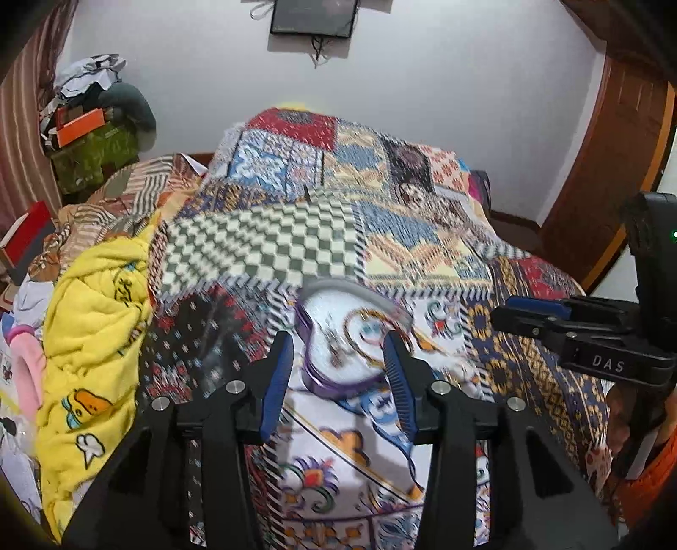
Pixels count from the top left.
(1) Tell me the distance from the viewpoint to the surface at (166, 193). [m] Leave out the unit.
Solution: 0.689
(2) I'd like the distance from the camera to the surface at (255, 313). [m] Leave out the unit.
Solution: 0.229
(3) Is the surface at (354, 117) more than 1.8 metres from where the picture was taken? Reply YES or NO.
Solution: NO
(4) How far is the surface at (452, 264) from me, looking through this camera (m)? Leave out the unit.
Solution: 0.308
